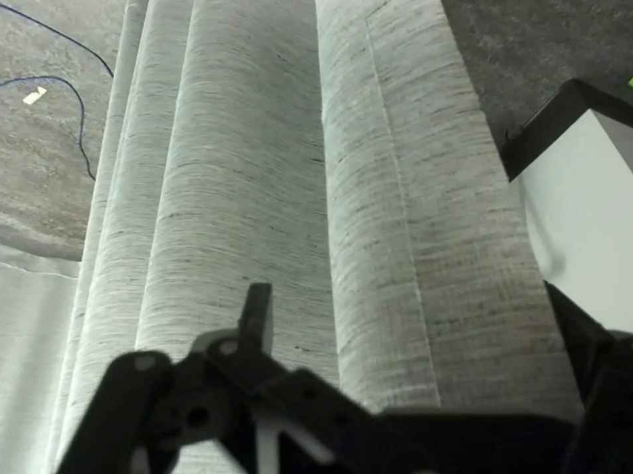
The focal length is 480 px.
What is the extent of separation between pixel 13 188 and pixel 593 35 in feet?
8.238

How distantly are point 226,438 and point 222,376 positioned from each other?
20 mm

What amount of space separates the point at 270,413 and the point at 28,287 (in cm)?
316.4

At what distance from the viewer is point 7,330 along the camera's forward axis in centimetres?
262.4

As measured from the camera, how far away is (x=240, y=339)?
11.9cm

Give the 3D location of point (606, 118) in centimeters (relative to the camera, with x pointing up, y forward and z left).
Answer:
(38.8, 160.2, -94.4)

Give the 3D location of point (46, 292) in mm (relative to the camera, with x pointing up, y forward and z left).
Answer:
(-328, 2799, 1586)

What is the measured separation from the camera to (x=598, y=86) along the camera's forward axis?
1.817 m

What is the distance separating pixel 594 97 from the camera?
1733 millimetres

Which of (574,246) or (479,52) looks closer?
(574,246)

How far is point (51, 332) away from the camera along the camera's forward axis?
8.944ft

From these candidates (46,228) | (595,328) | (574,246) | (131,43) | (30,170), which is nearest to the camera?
(595,328)

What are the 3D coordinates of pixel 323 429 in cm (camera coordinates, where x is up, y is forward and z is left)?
(-3.3, 8.3, -0.1)

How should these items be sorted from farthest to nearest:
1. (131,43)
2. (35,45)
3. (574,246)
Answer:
(35,45), (574,246), (131,43)

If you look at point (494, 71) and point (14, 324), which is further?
point (14, 324)

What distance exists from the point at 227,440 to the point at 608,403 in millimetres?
80

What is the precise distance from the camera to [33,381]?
2580 millimetres

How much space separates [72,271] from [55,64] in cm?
151.9

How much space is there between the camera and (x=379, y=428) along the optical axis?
0.082 meters

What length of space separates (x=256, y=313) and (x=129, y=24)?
1364 millimetres

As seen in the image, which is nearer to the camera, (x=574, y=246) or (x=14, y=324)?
(x=574, y=246)

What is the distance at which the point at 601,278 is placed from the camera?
4.419ft

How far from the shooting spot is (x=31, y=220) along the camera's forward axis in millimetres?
2503
